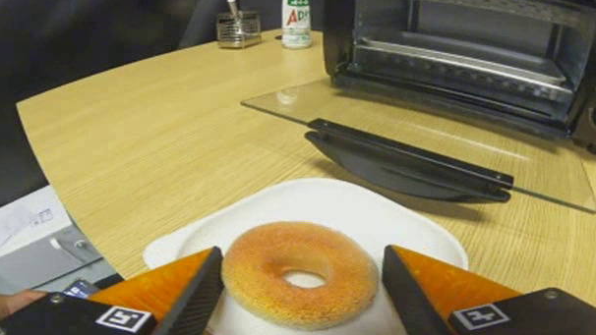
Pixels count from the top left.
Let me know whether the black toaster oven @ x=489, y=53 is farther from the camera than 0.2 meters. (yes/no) Yes
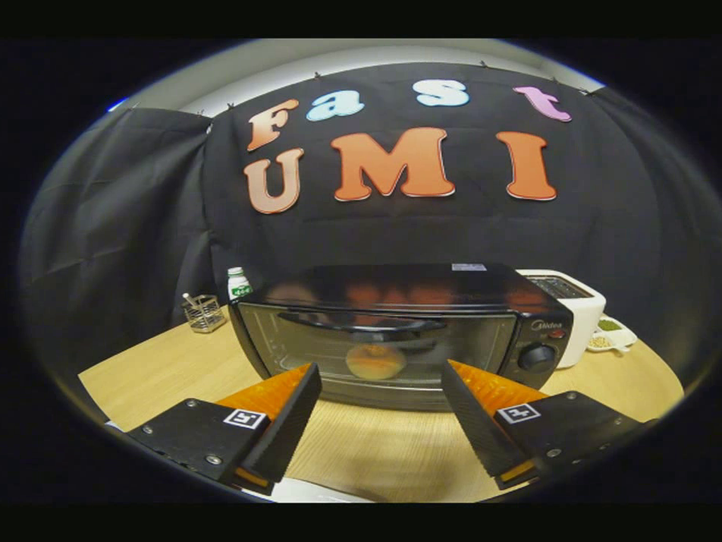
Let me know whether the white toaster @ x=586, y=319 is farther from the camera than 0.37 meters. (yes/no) No
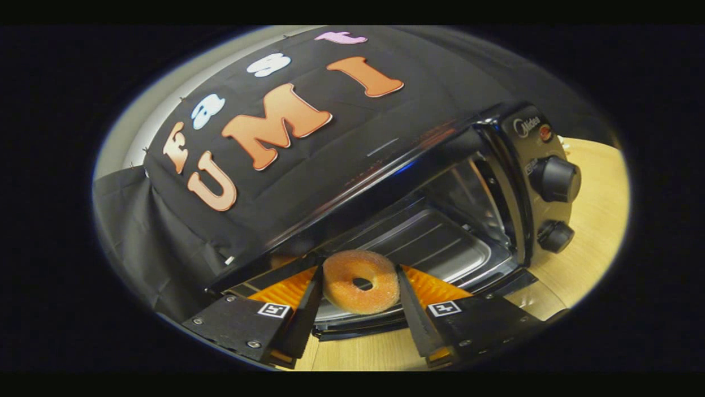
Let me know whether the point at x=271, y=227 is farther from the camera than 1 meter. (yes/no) No
